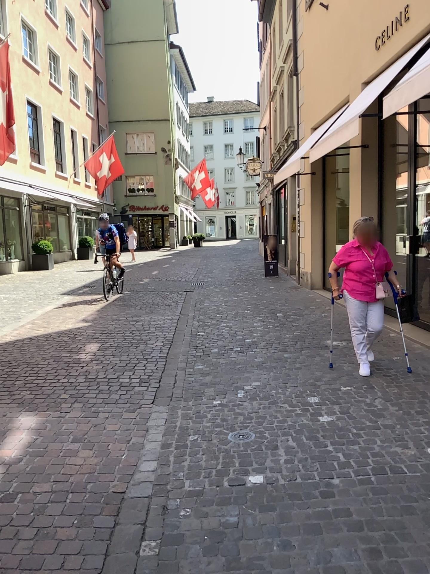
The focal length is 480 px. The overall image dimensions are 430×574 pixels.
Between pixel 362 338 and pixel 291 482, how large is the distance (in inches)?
86.6

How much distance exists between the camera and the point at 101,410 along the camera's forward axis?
3.95 metres

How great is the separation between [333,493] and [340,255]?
2542 mm

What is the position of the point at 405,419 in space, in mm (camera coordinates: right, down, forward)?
(1402, 990, 3533)

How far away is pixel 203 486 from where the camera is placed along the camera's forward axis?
9.21 feet

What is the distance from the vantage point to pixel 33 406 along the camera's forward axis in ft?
13.2

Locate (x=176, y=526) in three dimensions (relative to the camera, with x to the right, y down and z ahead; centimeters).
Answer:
(-20, 124, 245)

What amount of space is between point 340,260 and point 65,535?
335cm

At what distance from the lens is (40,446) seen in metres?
3.31

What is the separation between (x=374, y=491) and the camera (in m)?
2.65

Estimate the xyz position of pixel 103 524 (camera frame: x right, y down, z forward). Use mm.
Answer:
(-585, 1239, 2475)

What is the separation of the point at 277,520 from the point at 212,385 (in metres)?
2.10

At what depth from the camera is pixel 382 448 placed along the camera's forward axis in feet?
10.2

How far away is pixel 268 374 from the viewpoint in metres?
4.75

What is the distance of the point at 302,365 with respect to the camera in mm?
4957

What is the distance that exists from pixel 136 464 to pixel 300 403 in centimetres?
150

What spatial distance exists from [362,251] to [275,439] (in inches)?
83.9

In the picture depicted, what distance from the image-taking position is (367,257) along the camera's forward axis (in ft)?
15.1
